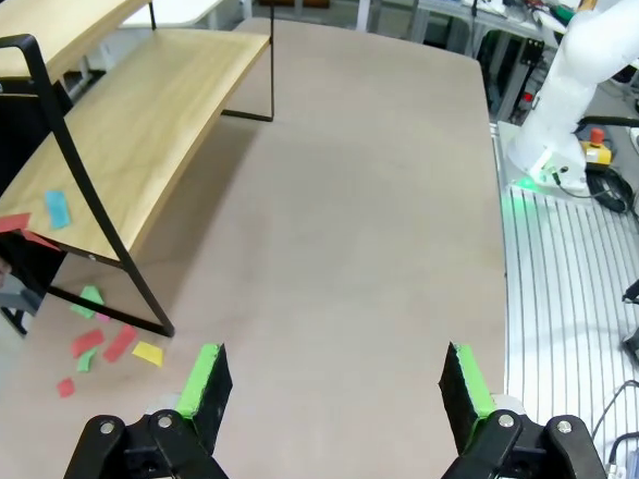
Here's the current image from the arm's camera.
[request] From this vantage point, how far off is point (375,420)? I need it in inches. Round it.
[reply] 15
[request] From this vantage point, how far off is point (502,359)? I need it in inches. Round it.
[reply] 17
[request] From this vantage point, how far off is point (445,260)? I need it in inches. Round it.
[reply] 20
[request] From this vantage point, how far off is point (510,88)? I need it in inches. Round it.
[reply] 73
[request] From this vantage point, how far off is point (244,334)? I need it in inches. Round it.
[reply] 17
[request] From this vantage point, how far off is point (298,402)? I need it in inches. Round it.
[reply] 16
